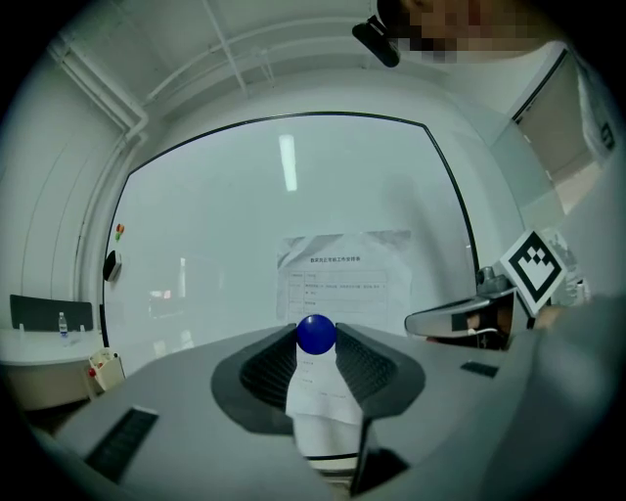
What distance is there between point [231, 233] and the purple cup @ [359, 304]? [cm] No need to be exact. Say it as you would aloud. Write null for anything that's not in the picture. null
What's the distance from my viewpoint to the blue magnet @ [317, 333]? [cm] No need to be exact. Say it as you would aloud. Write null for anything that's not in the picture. ten centimetres
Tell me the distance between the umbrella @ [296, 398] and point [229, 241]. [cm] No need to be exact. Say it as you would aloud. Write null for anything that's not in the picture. null
